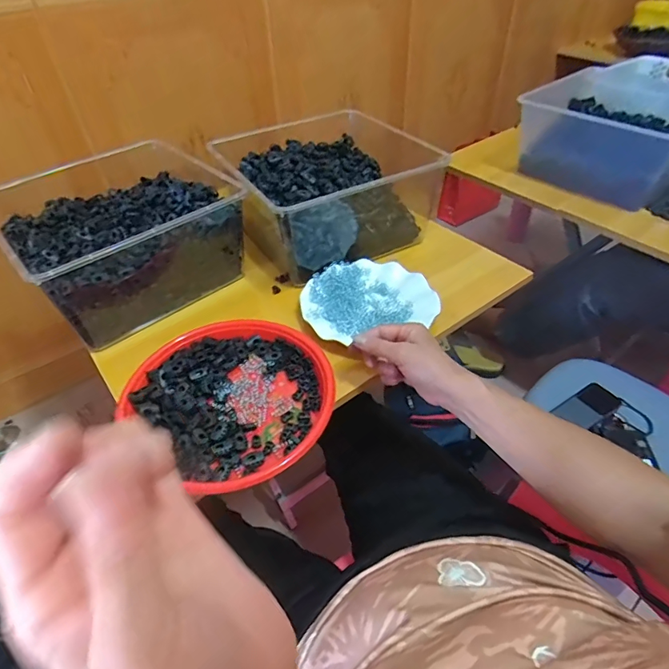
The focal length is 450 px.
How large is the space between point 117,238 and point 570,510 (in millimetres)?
639

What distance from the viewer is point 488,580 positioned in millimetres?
365

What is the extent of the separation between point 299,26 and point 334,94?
16.8 cm

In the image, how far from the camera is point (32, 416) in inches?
47.34

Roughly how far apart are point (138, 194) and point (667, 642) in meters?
0.77

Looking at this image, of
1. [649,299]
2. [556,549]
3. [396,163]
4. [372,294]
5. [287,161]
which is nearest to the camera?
[556,549]

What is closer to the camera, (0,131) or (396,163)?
(0,131)

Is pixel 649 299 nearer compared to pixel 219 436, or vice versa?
pixel 219 436

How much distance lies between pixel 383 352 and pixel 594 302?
0.63 m

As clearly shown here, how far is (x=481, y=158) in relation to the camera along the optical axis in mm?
955

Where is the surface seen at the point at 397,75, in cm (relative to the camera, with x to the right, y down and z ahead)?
(18.5, -76.2, 132.7)

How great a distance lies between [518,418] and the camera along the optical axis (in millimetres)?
440

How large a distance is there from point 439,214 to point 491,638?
5.553 feet

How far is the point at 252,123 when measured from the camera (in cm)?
110.9

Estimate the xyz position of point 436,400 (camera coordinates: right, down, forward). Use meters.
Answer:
(0.109, 0.070, 0.480)

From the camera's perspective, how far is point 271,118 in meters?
1.11

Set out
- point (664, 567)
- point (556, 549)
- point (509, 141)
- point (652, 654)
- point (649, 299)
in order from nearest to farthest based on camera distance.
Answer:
point (652, 654), point (664, 567), point (556, 549), point (649, 299), point (509, 141)

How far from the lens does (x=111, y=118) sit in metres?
0.98

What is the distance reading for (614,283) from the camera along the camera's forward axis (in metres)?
0.84

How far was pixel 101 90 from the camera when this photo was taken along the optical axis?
942 millimetres

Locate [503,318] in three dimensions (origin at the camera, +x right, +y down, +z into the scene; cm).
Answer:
(41.5, -4.0, 110.6)

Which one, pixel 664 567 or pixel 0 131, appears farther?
pixel 0 131

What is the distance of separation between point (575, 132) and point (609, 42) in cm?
103.3
